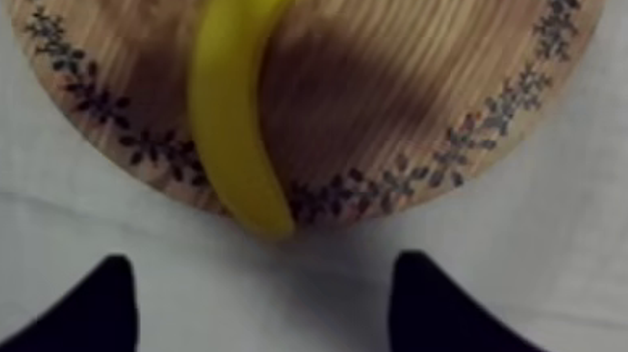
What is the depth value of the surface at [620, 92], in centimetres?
29.2 centimetres

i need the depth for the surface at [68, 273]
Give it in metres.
0.333 metres

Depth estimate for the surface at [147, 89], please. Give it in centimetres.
29.7 centimetres

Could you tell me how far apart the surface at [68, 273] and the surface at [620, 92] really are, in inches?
12.3 inches

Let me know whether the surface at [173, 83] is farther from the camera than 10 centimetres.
Yes

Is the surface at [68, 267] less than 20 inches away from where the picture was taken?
Yes

